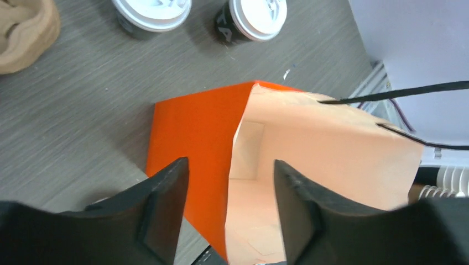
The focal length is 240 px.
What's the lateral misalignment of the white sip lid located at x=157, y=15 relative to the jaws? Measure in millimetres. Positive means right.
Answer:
-82
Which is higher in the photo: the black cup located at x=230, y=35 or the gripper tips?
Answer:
the black cup located at x=230, y=35
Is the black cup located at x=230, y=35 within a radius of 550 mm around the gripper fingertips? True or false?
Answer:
true
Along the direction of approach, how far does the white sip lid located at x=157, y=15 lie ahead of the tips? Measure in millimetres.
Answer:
184
